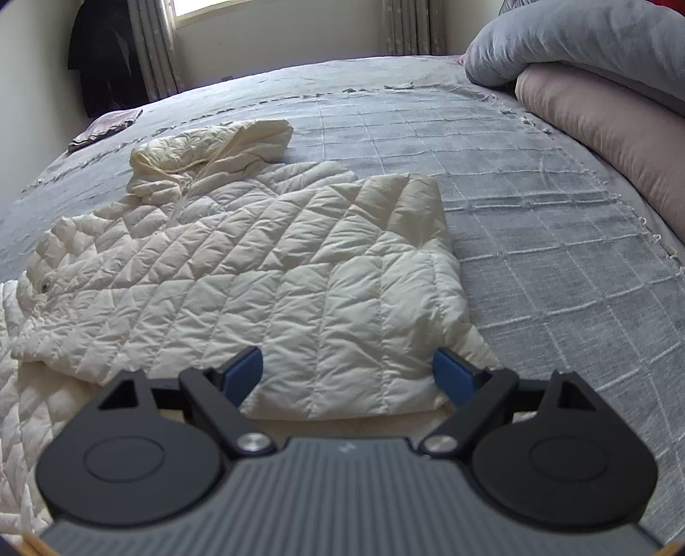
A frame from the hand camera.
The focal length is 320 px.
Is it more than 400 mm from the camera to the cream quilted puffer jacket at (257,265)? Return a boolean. False
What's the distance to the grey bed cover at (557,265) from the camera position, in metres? 0.238 m.
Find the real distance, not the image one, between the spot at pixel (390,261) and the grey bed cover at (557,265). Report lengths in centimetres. 16.2 cm.
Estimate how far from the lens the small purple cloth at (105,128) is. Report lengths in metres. 0.880 m.
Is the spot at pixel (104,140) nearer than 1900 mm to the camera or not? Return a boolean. True
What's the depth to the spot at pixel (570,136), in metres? 0.452 m.
